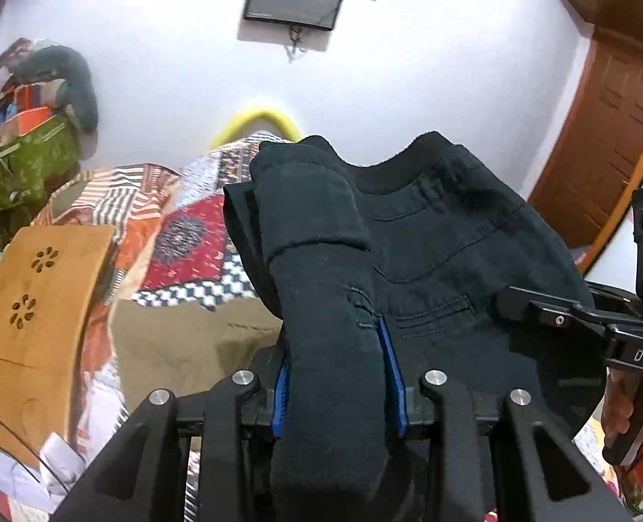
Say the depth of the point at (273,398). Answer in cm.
Roughly 7.7 cm from the viewpoint.
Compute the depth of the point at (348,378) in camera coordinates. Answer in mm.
85 mm.
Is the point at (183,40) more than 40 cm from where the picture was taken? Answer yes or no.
Yes.
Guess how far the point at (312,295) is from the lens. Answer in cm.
It's 10.5 cm away.
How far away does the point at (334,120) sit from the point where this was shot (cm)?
Around 132.4 cm.
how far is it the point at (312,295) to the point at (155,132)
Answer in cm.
I'd say 145.9 cm.
